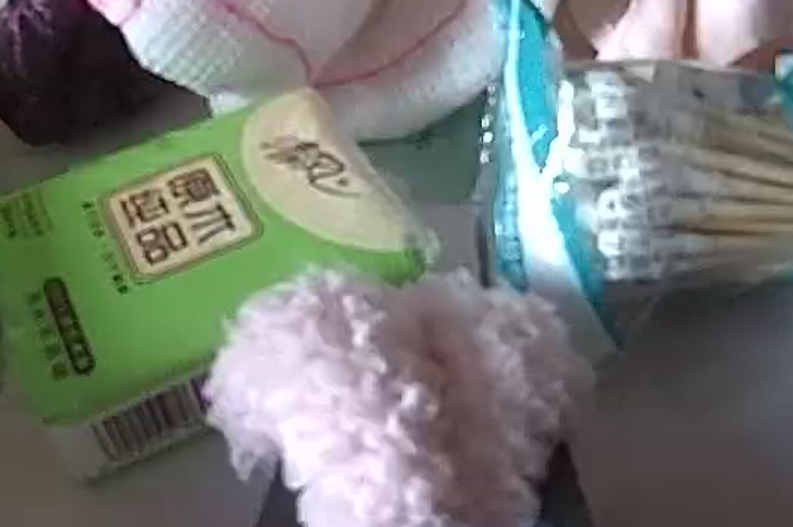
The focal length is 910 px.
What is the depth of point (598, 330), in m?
0.138
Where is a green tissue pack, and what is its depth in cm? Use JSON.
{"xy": [123, 268], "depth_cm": 13.5}
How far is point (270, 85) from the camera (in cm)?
17.2
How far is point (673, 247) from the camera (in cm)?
13.7
